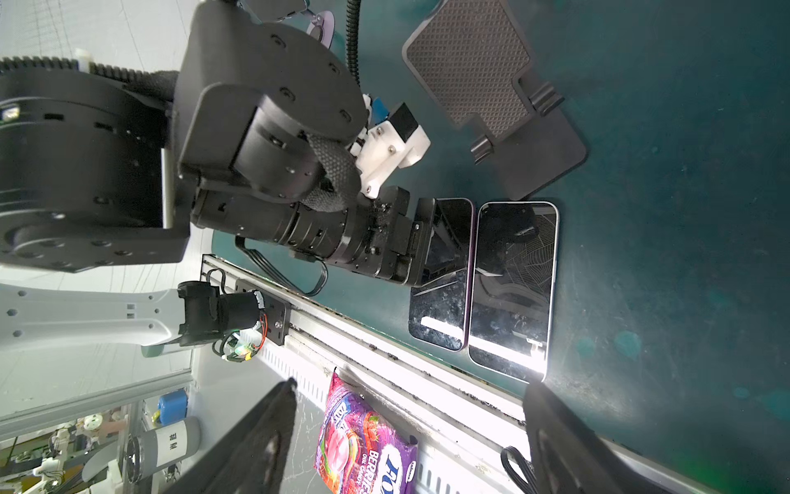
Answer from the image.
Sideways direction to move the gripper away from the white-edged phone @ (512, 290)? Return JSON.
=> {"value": "left"}
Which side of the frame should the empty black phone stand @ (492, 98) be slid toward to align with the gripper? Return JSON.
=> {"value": "left"}
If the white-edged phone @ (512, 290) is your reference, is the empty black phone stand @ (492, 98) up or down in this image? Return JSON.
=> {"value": "up"}
